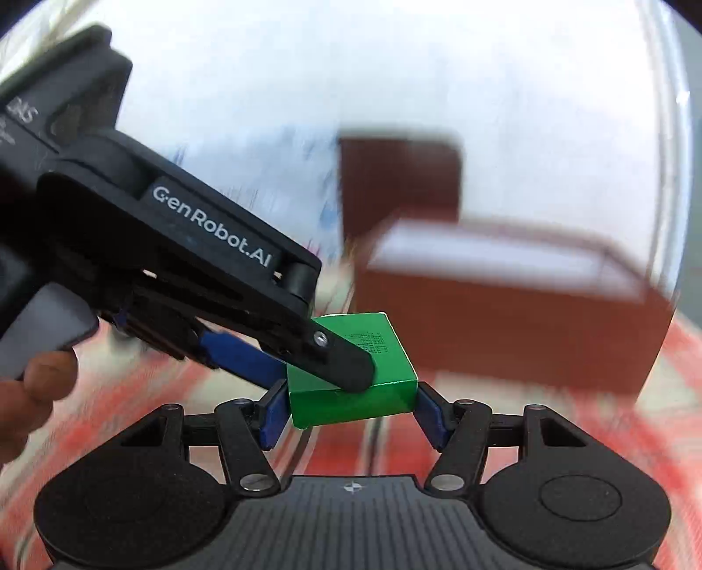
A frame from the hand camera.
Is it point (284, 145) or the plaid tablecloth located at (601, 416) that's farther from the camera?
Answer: Point (284, 145).
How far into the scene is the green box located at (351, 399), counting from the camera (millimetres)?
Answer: 116 mm.
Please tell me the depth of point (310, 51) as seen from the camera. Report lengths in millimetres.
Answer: 432 mm.
